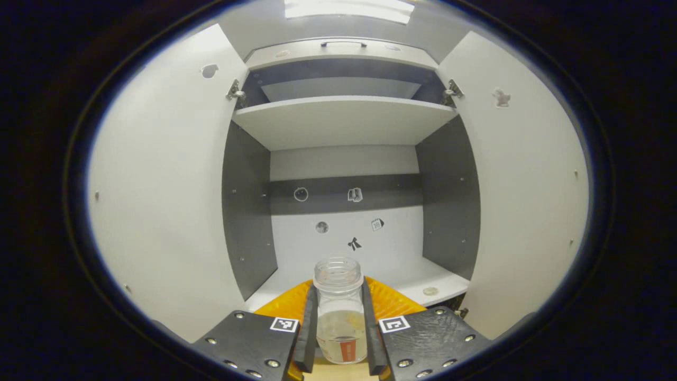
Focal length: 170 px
How far into the scene is the open cabinet at pixel <338, 121>, counting from the camera? Use m. -> 0.38 m
I need to know which of point <307, 133> and point <326, 174> is farther from the camera. -> Point <326, 174>
Distance of point <345, 238> from the lens? Use m. -> 0.54 m
Tell me the distance between the open cabinet at pixel <338, 121> and point <345, 238>. Use m. -> 0.40 m
Point <286, 286> vs point <331, 166>, which is nearer the lens? -> Point <286, 286>
Distance from point <212, 250> to point <286, 286>? Use m. -> 0.28 m
How far away does point <212, 250> sit from the point where this was shot? Use m. -> 0.20 m
